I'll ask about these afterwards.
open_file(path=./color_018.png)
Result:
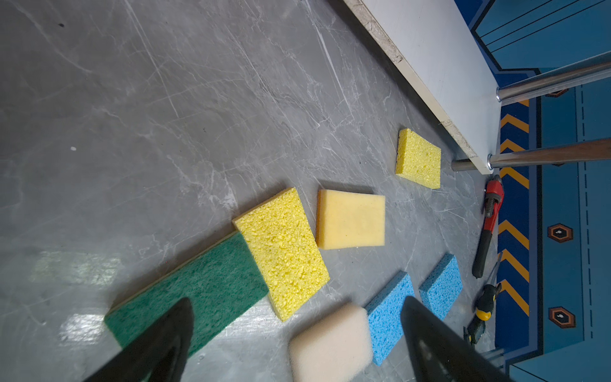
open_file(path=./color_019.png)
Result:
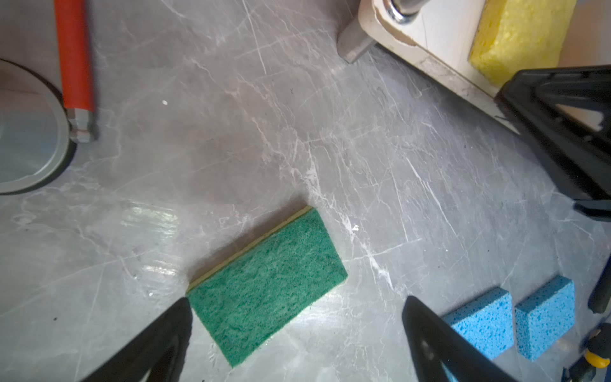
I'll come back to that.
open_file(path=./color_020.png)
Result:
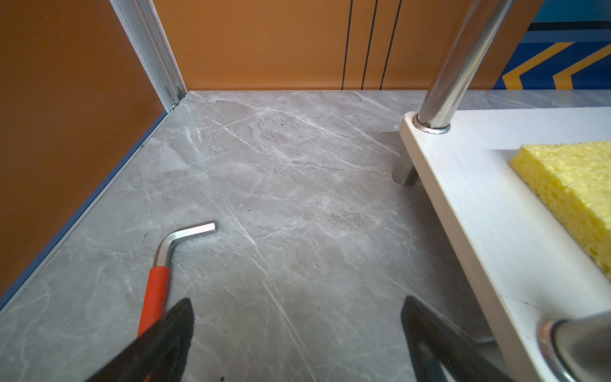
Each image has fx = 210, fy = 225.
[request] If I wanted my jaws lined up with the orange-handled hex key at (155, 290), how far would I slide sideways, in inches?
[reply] left: 4.2 in
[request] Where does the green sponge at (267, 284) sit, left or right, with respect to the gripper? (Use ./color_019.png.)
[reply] left
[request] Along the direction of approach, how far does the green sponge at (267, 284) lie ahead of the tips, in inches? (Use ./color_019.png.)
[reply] 2.2 in
